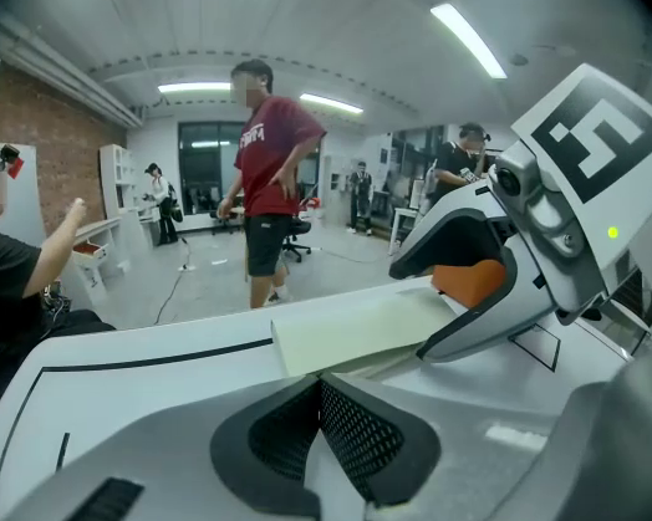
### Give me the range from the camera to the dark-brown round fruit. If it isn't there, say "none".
none

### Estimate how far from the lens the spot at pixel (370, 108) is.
Approximately 11.5 feet.

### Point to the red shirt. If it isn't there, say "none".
(271, 169)

